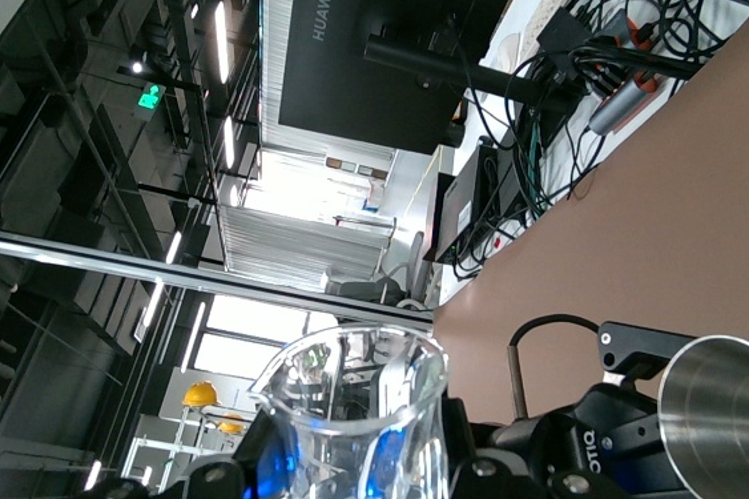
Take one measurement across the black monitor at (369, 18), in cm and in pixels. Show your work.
Physical span: about 31.4 cm
Opposite edges: (293, 9), (491, 33)
Span in the image = sqrt((491 - 293)^2 + (33 - 9)^2) = 199 px
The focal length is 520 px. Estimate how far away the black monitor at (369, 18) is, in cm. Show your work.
Depth = focal length * physical span / span in the image = 520 * 31.4 / 199 = 82.1 cm
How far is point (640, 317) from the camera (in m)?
0.513
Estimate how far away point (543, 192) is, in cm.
82.1
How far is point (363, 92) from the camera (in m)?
0.915
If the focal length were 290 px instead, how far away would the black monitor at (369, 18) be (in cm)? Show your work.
Depth = focal length * physical span / span in the image = 290 * 31.4 / 199 = 45.8 cm
